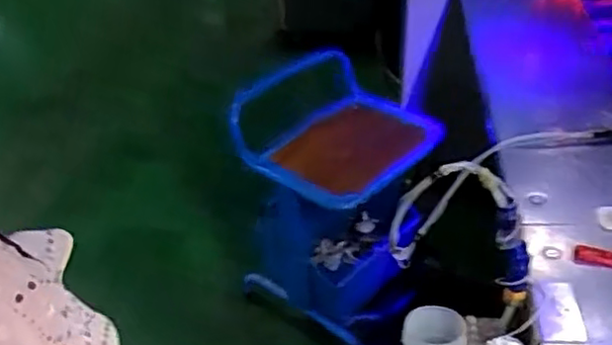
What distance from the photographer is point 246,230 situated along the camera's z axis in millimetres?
1698

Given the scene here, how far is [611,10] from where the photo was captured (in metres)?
1.44

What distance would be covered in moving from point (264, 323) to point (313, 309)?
17.0 centimetres

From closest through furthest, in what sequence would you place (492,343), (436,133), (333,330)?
(492,343) < (436,133) < (333,330)

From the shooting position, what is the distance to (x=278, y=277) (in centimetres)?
158.8

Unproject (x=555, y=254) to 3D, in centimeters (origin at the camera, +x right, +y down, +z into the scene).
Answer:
(30.7, 10.1, 77.9)

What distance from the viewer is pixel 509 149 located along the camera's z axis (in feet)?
3.13

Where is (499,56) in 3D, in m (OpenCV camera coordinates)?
(0.453, -0.270, 1.504)

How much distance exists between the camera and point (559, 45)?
4.545 ft

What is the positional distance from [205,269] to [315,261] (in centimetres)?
34.1

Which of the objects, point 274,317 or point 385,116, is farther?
point 274,317

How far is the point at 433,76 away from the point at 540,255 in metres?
1.03

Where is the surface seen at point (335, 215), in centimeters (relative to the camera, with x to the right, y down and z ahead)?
(7.5, 10.8, 163.1)

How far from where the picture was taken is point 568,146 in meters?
0.94

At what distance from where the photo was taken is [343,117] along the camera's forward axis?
1.44 meters

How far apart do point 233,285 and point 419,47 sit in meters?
0.81

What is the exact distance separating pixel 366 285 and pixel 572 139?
0.70 meters

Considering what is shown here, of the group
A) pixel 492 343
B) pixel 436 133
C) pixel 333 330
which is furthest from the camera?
pixel 333 330

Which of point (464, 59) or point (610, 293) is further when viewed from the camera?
point (464, 59)

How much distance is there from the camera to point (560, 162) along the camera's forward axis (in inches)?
36.63

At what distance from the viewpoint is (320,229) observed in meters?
1.63

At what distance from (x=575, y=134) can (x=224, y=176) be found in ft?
3.75

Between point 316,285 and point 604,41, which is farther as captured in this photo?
point 316,285
